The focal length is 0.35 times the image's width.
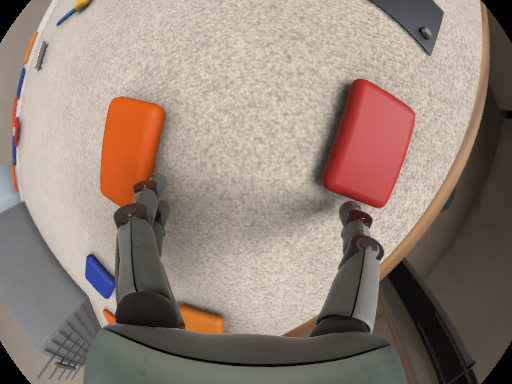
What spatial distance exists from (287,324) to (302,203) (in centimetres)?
20.3

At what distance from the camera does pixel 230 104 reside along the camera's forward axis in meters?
0.136

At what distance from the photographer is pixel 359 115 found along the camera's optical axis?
109mm

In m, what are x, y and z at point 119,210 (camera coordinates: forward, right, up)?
(0.067, -0.064, -0.009)

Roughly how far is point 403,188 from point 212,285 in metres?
0.250

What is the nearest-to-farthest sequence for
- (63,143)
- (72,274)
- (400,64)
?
(400,64), (63,143), (72,274)

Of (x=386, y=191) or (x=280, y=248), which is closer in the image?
(x=386, y=191)

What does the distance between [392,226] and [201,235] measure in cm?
20.8

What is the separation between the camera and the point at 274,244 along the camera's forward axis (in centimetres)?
17.3

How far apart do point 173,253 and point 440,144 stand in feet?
1.117

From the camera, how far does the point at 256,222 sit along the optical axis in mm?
167

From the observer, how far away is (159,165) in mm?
161

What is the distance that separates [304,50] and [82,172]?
1.071ft

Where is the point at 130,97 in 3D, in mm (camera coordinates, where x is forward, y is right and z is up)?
(141, -136, 102)

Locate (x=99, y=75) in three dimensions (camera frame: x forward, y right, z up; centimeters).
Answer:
(13.2, -20.5, 15.3)

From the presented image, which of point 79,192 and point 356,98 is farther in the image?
point 79,192

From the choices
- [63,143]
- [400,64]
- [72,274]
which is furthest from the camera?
[72,274]

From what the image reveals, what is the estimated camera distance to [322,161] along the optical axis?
142 mm

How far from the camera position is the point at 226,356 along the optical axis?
2.2 cm

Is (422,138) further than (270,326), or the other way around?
(270,326)

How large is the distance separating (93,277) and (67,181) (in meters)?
0.203

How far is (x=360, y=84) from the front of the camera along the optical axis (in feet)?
0.334

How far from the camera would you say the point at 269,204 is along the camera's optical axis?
160 millimetres
